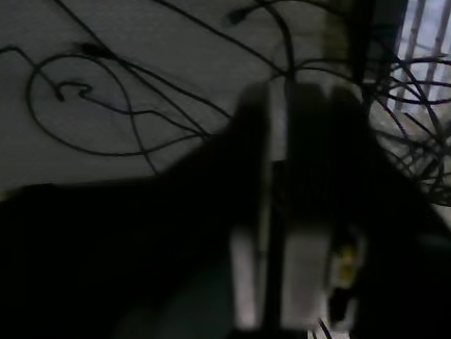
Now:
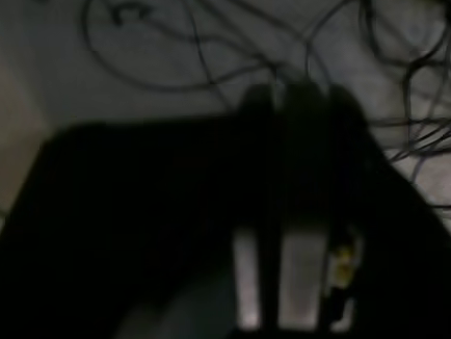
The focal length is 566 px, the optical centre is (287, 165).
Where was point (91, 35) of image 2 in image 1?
[36, 109]
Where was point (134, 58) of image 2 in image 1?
[77, 129]
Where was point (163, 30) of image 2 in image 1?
[103, 105]
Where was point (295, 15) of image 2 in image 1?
[225, 91]
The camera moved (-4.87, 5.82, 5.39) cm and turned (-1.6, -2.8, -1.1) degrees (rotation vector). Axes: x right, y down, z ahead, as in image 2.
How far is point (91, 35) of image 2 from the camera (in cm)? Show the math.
In image 1: (36, 109)
Lens distortion: small
Corrected for the turn = (36, 109) rotated by (1.6, 2.8, 1.1) degrees = (69, 90)
Disparity in y = 90 - 35 = 55 px
Pixels from centre = 90 - 165 = -75 px
Depth = (focal length * move down - pixels from centre * move ahead) / disparity = (566 * 5.82 - (-75) * 5.39) / 55 = (3294.12 - (-404.25)) / 55 = 3698.37 / 55 = 67.2 cm
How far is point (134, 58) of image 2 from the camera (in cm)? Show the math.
In image 1: (77, 129)
Lens distortion: small
Corrected for the turn = (77, 129) rotated by (1.6, 2.8, 1.1) degrees = (108, 110)
Disparity in y = 110 - 58 = 52 px
Pixels from centre = 110 - 165 = -55 px
Depth = (focal length * move down - pixels from centre * move ahead) / disparity = (566 * 5.82 - (-55) * 5.39) / 52 = (3294.12 - (-296.45)) / 52 = 3590.57 / 52 = 69.0 cm
